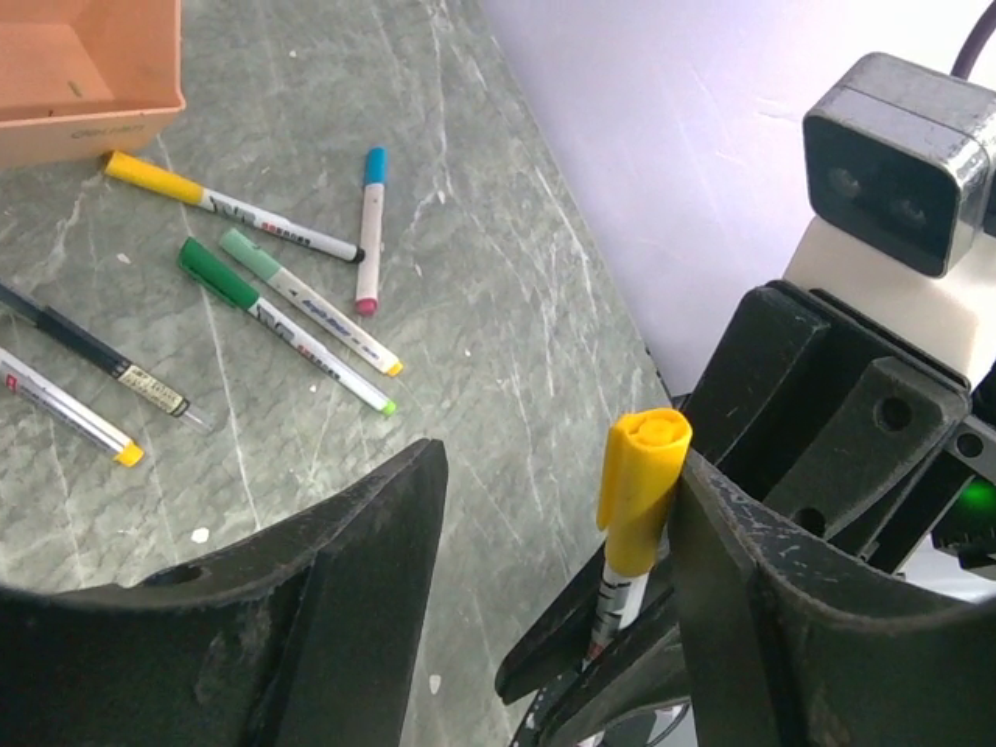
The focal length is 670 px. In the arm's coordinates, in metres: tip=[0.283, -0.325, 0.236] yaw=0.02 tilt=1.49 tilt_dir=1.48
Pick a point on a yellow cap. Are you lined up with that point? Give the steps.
Yellow cap: at (640, 481)
Spot straight below the gripper: (114, 593)
Gap right in the image ≈ -0.007 m, after correcting for the viewing angle (in raw pixels, the point is right of the landing spot)
Gap up in the image ≈ -0.015 m, after correcting for the viewing angle (in raw pixels, the point is above the landing spot)
Image right, in the arm's axes = (cos(yaw), sin(yaw)) = (cos(0.02), sin(0.02)) = (1.000, 0.020)
Image up, in the arm's axes = (-sin(yaw), cos(yaw)) = (-0.020, 1.000)
Move = gap right × image right + gap up × image up = -0.007 × (1.000, 0.020) + (-0.015) × (-0.020, 1.000) = (-0.007, -0.015) m
Target = tip + move = (0.283, -0.325) + (-0.007, -0.015) = (0.276, -0.340) m
Length of the move = √((-0.007)² + (-0.015)²) = 0.017 m
Lined up (within 0.02 m)? 0.017 < 0.02, so yes
